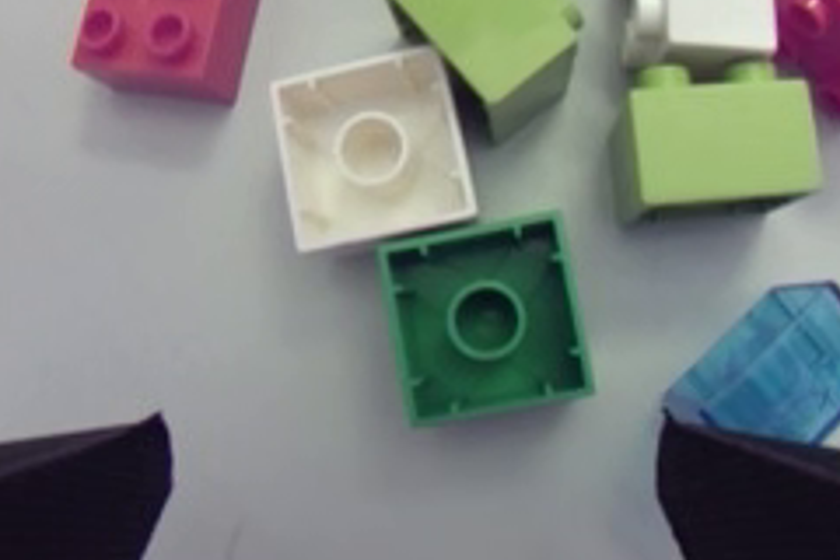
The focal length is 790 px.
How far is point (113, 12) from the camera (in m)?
0.146
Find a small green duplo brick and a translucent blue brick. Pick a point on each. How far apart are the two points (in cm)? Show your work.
Small green duplo brick: pixel (481, 288), depth ≈ 13.1 cm
Translucent blue brick: pixel (789, 369), depth ≈ 11.6 cm
Offset across the image ≈ 5.0 cm
Depth offset = 13.1 - 11.6 = 1.5 cm
Total distance = √(offset across the image² + depth offset²) = √(5.0² + 1.5²) = 5.2 cm
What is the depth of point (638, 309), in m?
0.149
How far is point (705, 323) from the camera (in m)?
0.147
